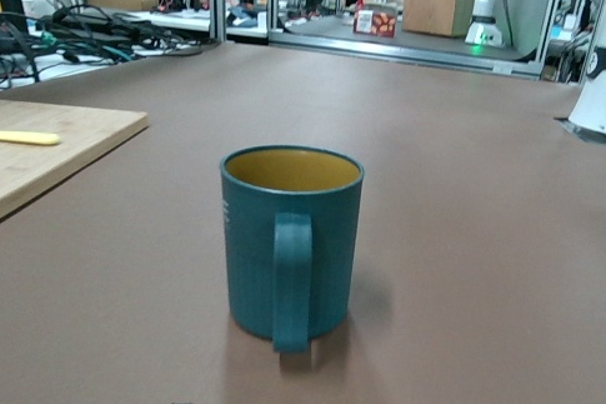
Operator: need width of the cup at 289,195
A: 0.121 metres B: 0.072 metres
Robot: B
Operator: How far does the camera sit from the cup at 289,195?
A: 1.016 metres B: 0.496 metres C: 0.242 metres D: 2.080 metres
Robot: C
